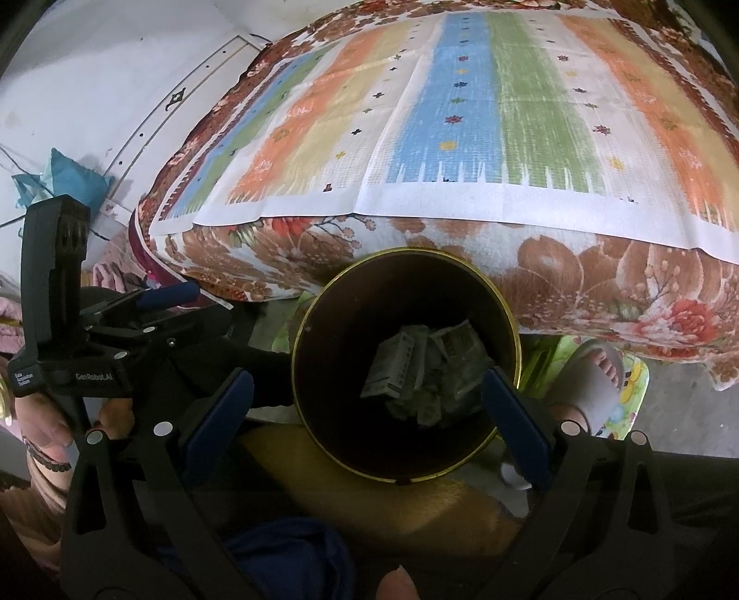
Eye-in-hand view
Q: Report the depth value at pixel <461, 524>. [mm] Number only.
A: 205
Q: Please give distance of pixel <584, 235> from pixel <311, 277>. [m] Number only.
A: 0.389
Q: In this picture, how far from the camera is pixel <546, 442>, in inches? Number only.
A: 2.4
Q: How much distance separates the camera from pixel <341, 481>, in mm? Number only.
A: 264
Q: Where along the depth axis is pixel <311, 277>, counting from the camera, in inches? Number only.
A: 18.0
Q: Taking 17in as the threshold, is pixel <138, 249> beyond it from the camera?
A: Yes.
